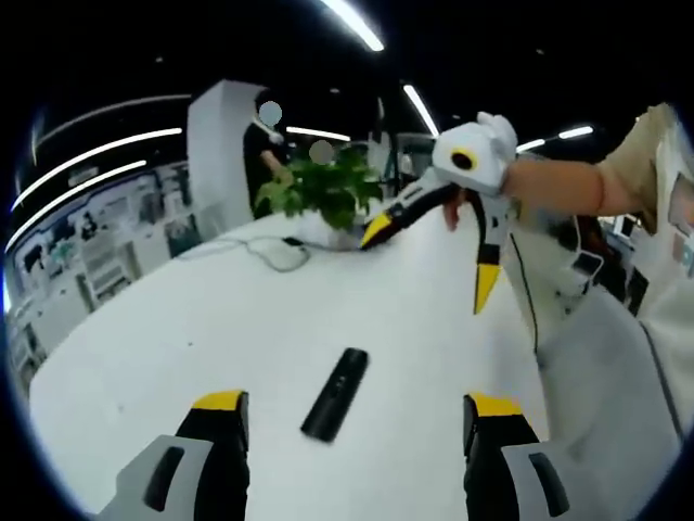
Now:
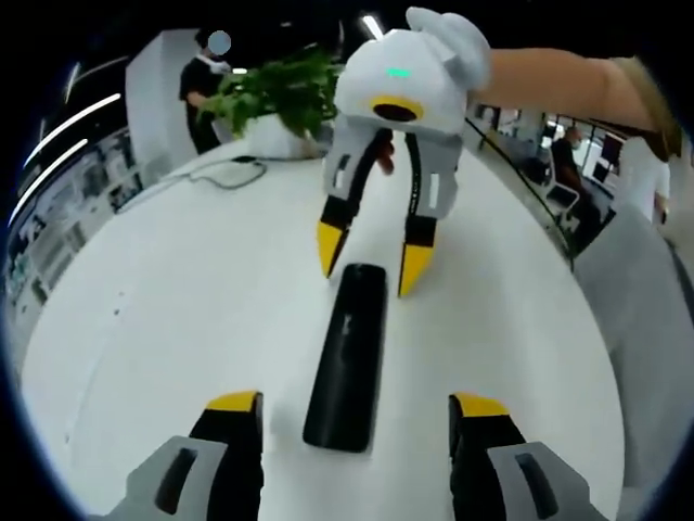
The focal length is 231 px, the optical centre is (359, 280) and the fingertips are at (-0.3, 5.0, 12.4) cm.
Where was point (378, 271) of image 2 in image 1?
[364, 354]
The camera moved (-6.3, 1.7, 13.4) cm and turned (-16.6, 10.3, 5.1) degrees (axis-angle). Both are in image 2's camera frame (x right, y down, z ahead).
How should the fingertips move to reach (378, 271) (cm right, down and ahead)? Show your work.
In image 1: (364, 354)
Lens distortion: small
Corrected for the turn = (364, 354) rotated by (16.6, -10.3, -5.1) degrees = (326, 286)
Disparity in x = 326 - 378 = -52 px
Pixels from centre = 326 - 359 = -33 px
Depth = (focal length * move right - pixels from centre * move ahead) / disparity = (231 * (-6.3) - (-33) * 13.4) / (-52) = (-1455.3 - (-442.2)) / (-52) = -1013.1 / (-52) = 19.5 cm
Right of the camera = (x - centre x) * depth / focal length = (378 - 359) * 19.5 / 231 = 1.6 cm
Down from the camera = (y - centre y) * depth / focal length = (271 - 280) * 19.5 / 231 = -0.8 cm
From the fingertips = (right, down, depth) - fingertips = (1.6, -0.8, 19.5) - (-0.3, 5.0, 12.4) = (1.9, -5.8, 7.1) cm
Between the fingers? no
